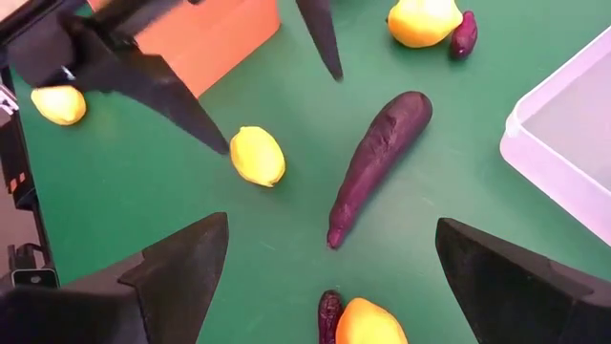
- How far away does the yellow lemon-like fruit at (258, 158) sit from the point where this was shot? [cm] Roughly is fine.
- about 30 cm
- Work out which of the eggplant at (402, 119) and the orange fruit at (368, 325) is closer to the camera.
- the orange fruit
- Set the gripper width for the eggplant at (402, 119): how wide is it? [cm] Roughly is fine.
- about 3 cm
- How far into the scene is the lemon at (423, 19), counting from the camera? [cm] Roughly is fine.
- about 30 cm
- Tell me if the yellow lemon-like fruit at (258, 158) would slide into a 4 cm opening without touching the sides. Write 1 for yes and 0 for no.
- 0
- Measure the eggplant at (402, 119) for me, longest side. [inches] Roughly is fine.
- about 6 in
